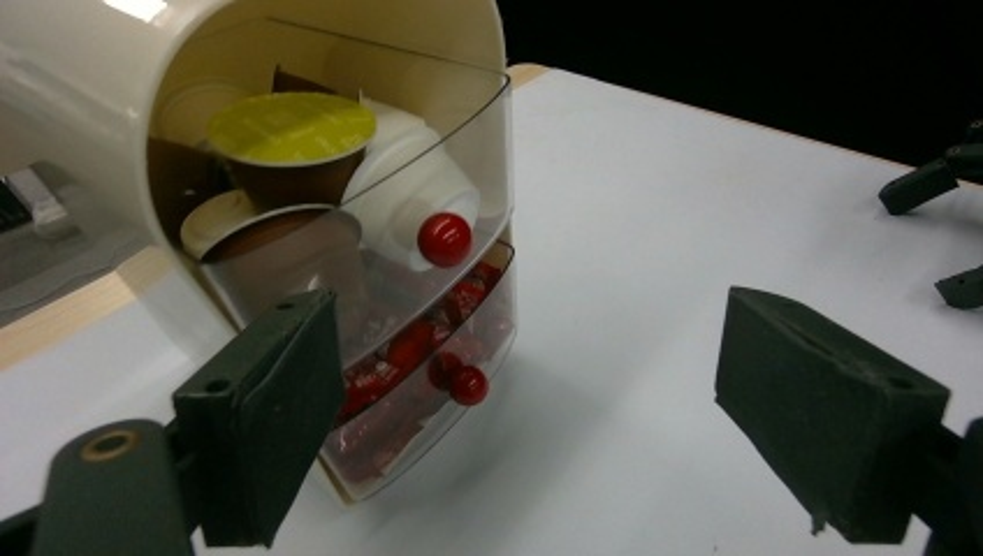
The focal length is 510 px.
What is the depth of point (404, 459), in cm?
23.7
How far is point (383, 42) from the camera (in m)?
0.208
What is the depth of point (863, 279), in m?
0.321
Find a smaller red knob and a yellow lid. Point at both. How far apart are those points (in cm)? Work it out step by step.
Smaller red knob: at (441, 237), depth ≈ 16.2 cm
Yellow lid: at (281, 128), depth ≈ 16.5 cm
Gap in the image plane ≈ 6.4 cm
Depth gap = 16.5 − 16.2 = 0.3 cm
Straight-line distance = √(gap in the image plane² + depth gap²) = √(6.4² + 0.3²) = 6.4 cm
